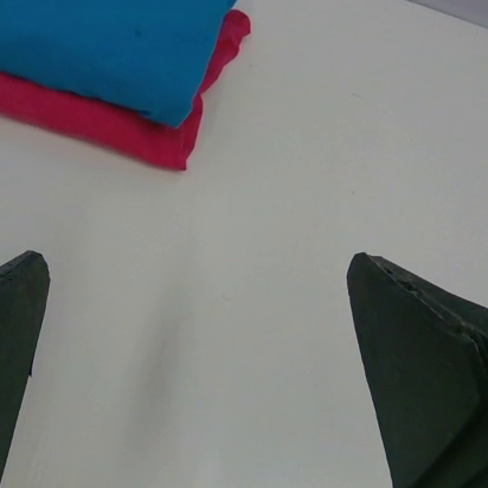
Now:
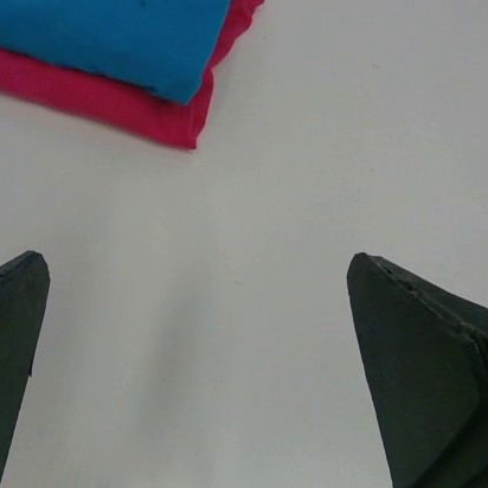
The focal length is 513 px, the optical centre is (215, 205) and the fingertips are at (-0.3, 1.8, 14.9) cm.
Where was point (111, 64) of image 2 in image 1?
[107, 89]
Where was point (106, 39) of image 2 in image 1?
[102, 65]
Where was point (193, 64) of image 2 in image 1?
[185, 90]
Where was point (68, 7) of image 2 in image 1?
[66, 35]
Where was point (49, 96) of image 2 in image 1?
[45, 118]
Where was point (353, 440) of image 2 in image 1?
[337, 447]
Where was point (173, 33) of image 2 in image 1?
[166, 61]
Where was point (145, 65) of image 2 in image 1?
[139, 90]
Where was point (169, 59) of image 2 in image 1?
[162, 86]
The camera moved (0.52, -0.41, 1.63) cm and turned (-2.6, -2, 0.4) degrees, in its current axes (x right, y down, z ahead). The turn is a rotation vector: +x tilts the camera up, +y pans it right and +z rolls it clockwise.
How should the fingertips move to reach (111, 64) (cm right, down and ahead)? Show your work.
In image 1: (107, 89)
Lens distortion: small
Corrected for the turn = (107, 89) rotated by (2.6, 2, -0.4) degrees = (124, 66)
Shift in x = 124 − 111 = 13 px
Pixels from centre = 124 − 215 = -91 px
Depth = (focal length × move right − pixels from centre × move ahead) / shift = (513 × 0.52 − (-91) × 1.63) / 13 = (266.76 − (-148.33)) / 13 = 415.09 / 13 = 31.9 cm
Right of the camera = (x − centre x) × depth / focal length = (111 − 215) × 31.9 / 513 = -6.5 cm
Down from the camera = (y − centre y) × depth / focal length = (64 − 205) × 31.9 / 513 = -8.8 cm
From the fingertips = (right, down, depth) − fingertips = (-6.5, -8.8, 31.9) − (-0.3, 1.8, 14.9) = (-6.2, -10.6, 17.0) cm
Between the fingers? no
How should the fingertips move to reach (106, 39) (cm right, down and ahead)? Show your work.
In image 1: (102, 65)
Lens distortion: small, but the parallax is too slight for a reliable depth
Depth by eye ≈ 32.0 cm
Right of the camera = (x − centre x) × depth / focal length = (106 − 215) × 32.0 / 513 = -6.8 cm
Down from the camera = (y − centre y) × depth / focal length = (39 − 205) × 32.0 / 513 = -10.4 cm
From the fingertips = (right, down, depth) − fingertips = (-6.8, -10.4, 32.0) − (-0.3, 1.8, 14.9) = (-6.5, -12.2, 17.1) cm
Between the fingers? no
